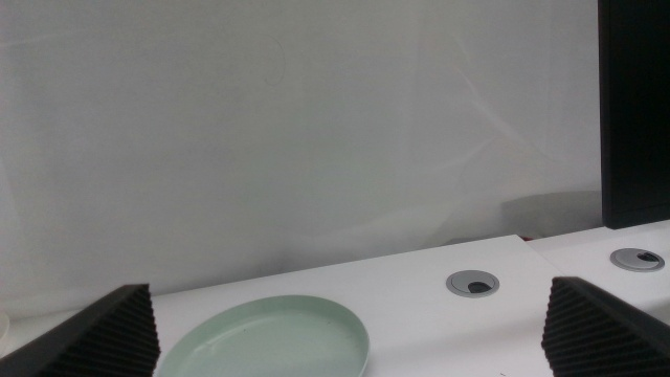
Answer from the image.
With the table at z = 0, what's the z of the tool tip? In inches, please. 7.7 in
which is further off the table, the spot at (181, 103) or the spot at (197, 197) the spot at (181, 103)
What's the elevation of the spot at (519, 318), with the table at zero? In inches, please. 0.0 in
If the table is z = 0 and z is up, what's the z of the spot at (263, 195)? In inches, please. 4.0 in
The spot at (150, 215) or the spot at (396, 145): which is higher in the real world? the spot at (396, 145)
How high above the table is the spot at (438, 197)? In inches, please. 2.5 in
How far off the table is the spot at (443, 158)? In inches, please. 4.6 in
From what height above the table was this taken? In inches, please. 10.3 in
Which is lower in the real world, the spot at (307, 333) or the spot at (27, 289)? the spot at (307, 333)
